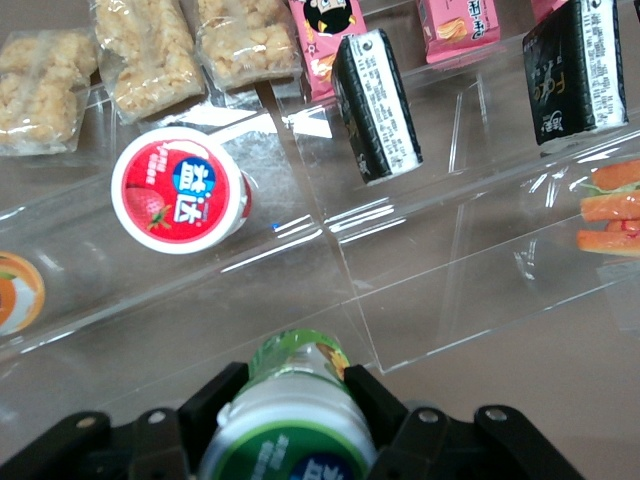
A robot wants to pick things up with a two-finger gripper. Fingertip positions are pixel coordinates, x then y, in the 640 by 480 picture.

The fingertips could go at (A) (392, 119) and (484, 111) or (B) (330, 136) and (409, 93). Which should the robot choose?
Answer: B

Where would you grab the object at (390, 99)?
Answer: [[328, 130], [411, 106]]

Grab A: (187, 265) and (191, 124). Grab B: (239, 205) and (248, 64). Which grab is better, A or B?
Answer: A

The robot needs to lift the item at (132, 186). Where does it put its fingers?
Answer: [[179, 269], [212, 120]]

